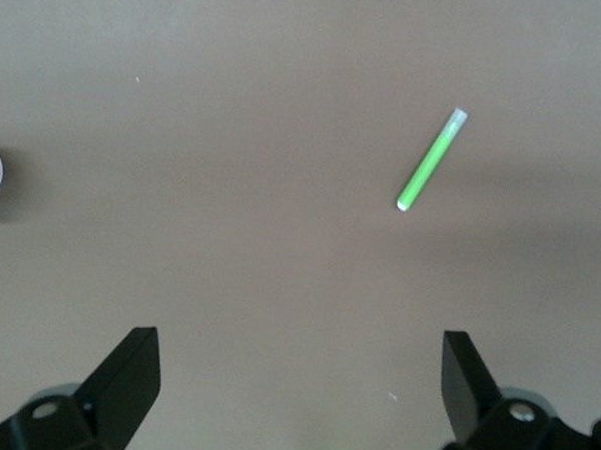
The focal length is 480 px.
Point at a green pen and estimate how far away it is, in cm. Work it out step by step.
Location: (458, 119)
Edges: (400, 208), (462, 111)
Apparent size = √((462 − 400)² + (208 − 111)²) = 115 px
Actual size ≈ 13.1 cm
Depth = focal length × actual size ÷ apparent size = 480 × 13.1 ÷ 115 = 54.7 cm
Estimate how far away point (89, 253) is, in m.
0.585
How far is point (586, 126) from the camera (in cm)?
55.5
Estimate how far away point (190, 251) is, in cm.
58.5
